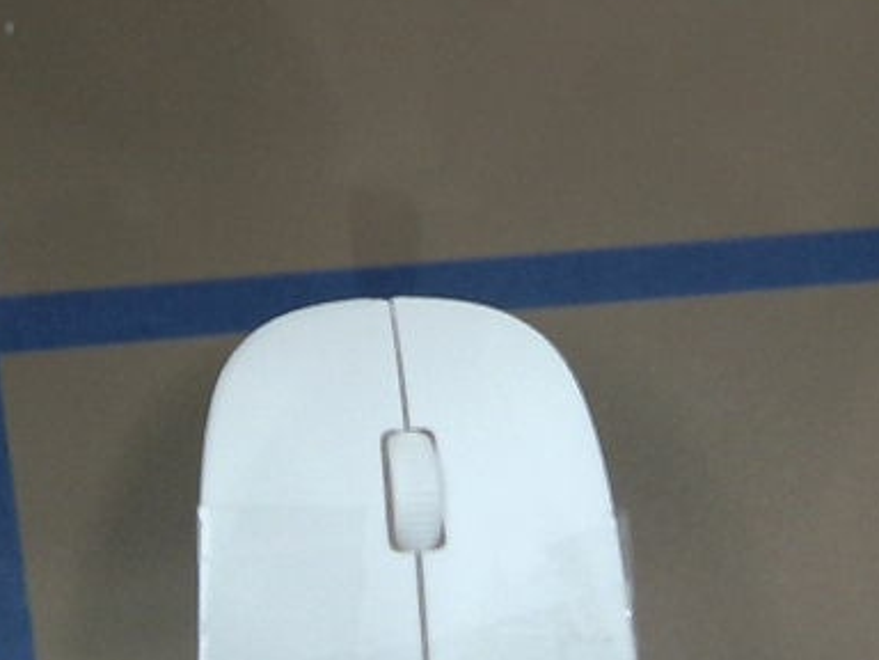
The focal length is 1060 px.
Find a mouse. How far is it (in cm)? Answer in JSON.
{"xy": [413, 560], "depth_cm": 12.1}
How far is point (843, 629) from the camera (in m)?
0.212
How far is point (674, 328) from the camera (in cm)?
19.0
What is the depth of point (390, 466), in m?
0.127
